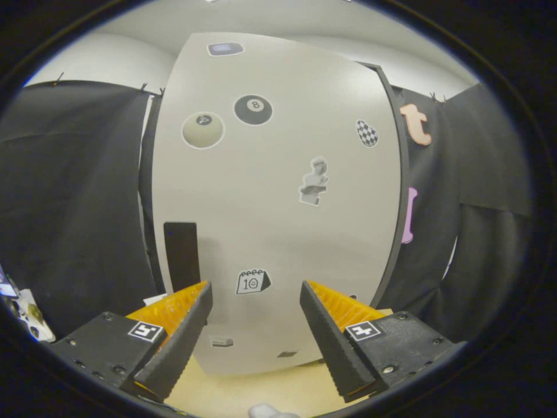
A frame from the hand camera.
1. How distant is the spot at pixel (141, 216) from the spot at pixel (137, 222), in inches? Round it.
approximately 3 in
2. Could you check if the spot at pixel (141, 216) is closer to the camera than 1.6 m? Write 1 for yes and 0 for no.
1
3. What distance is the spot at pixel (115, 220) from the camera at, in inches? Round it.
approximately 28 in
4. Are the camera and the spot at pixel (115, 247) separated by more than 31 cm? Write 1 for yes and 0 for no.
1
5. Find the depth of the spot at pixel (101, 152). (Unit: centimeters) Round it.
approximately 60 cm
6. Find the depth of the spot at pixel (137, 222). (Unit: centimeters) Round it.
approximately 85 cm
